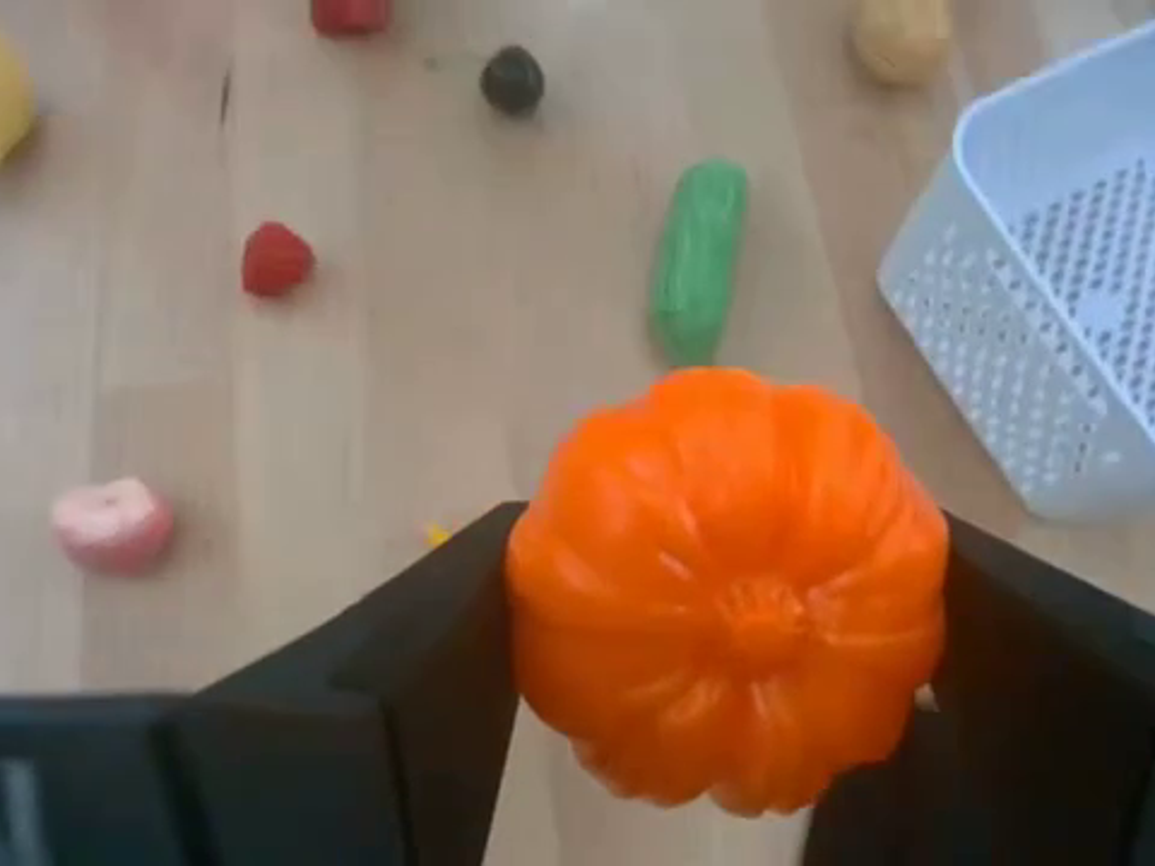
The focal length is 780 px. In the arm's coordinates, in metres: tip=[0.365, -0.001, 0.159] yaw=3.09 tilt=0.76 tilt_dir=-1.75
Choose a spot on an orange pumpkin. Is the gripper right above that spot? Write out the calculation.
Orange pumpkin: pixel (727, 580)
Where the gripper would land: (717, 561)
Gap right in the picture ≈ -0.004 m
Gap up in the picture ≈ -0.007 m
Picture right, in the arm's axes = (cos(yaw), sin(yaw)) = (cos(3.09), sin(3.09)) = (-0.999, 0.052)
Picture up, in the arm's axes = (-sin(yaw), cos(yaw)) = (-0.052, -0.999)
Move = gap right × picture right + gap up × picture up = -0.004 × (-0.999, 0.052) + (-0.007) × (-0.052, -0.999) = (0.004, 0.007) m
Target = tip + move = (0.365, -0.001) + (0.004, 0.007) = (0.369, 0.006) m
Distance to move = √(0.004² + 0.007²) = 0.008 m
Lined up (within 0.02 m)? 0.008 < 0.02, so yes
